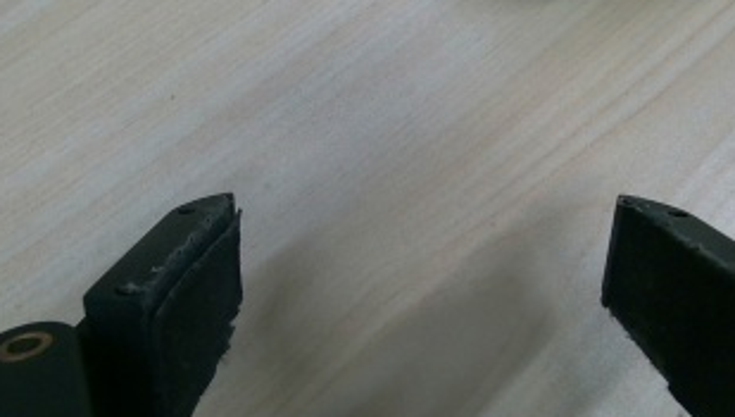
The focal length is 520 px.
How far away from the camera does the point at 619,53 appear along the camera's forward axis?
0.13 m

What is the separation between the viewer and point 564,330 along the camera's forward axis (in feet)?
0.39

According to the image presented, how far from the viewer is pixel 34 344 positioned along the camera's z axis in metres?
0.07

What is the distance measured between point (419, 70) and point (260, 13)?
45 mm

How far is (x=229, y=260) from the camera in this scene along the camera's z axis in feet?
0.29

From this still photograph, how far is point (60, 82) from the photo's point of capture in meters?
0.13

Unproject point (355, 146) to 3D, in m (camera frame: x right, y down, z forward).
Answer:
(-0.003, -0.015, 0.125)

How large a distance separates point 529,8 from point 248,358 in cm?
11.1

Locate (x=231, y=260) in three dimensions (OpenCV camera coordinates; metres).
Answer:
(-0.023, 0.009, 0.088)

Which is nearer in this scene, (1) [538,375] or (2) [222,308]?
(2) [222,308]

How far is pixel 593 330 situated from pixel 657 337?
0.04 metres

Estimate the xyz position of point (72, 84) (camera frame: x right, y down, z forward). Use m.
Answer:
(-0.075, -0.032, 0.130)

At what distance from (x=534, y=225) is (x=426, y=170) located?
29 millimetres

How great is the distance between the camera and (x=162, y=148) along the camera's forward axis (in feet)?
0.42

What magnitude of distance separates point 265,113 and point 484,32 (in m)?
0.06

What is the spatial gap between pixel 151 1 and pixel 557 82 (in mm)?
108

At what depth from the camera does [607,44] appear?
13.0 cm

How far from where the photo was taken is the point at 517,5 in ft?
0.43

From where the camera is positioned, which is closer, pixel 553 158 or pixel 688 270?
pixel 688 270

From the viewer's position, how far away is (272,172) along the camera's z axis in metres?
0.13
